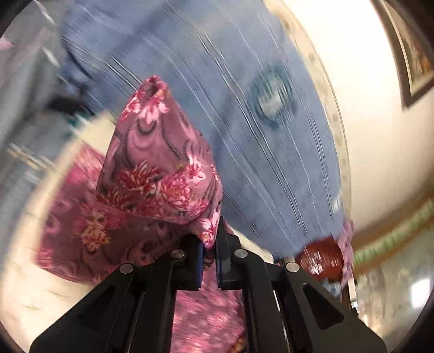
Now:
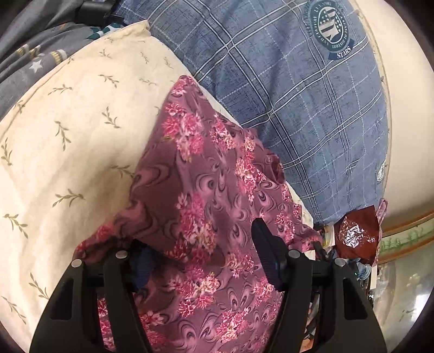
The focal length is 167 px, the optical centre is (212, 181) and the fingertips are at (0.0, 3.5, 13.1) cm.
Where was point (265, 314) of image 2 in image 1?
[225, 337]
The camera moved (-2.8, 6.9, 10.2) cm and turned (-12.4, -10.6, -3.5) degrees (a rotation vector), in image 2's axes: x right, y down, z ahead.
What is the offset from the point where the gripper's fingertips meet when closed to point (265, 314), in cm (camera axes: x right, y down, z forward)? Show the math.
In image 1: (225, 337)
Lens distortion: too large to triangulate
Depth by eye ≈ 19.0 cm
Right of the camera ≈ 8.3 cm
Down from the camera ≈ 20.9 cm
Offset = (right, down, depth) - fingertips = (8.3, 20.9, 19.0) - (0.0, 3.5, 13.1) = (8.3, 17.4, 5.9) cm
Is that point where the fingertips would close? no
